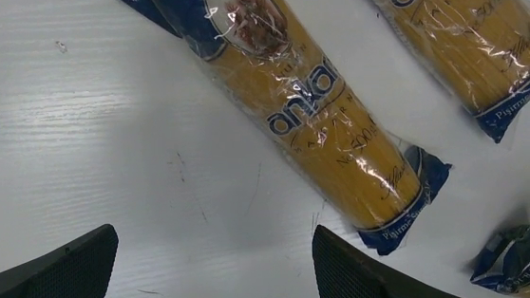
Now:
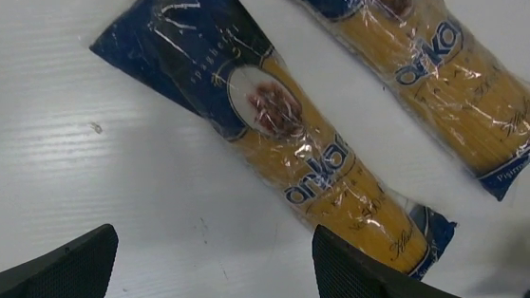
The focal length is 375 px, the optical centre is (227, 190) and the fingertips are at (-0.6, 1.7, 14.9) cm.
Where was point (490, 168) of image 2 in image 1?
[489, 105]
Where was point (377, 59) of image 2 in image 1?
out of view
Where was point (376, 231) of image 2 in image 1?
[366, 166]
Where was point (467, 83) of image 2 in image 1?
[469, 2]
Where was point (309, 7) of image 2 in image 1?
out of view
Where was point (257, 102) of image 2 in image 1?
[237, 12]
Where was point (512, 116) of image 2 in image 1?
[515, 43]
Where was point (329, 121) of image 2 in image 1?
[316, 42]
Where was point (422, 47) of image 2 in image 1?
out of view
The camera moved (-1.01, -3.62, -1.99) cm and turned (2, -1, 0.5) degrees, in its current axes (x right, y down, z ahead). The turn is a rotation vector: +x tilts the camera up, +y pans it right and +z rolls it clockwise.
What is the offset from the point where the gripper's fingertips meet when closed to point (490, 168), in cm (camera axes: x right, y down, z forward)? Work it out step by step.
In image 1: (489, 105)
Lens distortion: small
Without the rotation = (489, 105) rotated by (-2, 1, -0.5) degrees = (496, 115)
Disparity in y = 115 - 168 = -53 px
Pixels from centre = 115 - 190 = -75 px
Depth = (focal length * move down - pixels from centre * move ahead) / disparity = (375 * (-3.62) - (-75) * (-1.99)) / (-53) = (-1357.5 - 149.25) / (-53) = -1506.75 / (-53) = 28.4 cm
Right of the camera ≈ 20.2 cm
Down from the camera ≈ -1.7 cm
Offset = (right, down, depth) - fingertips = (20.2, -1.7, 28.4) - (-0.6, 1.7, 14.9) = (20.8, -3.4, 13.5) cm
If I closed now, would that point be between the fingertips? no
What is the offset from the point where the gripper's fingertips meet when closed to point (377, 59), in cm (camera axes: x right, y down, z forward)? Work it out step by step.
In image 1: out of view, so can't triangulate
Depth by eye ≈ 24.6 cm
Right of the camera ≈ 10.0 cm
Down from the camera ≈ -8.7 cm
Offset = (right, down, depth) - fingertips = (10.0, -8.7, 24.6) - (-0.6, 1.7, 14.9) = (10.6, -10.4, 9.7) cm
If I closed now, would that point be between the fingertips? no
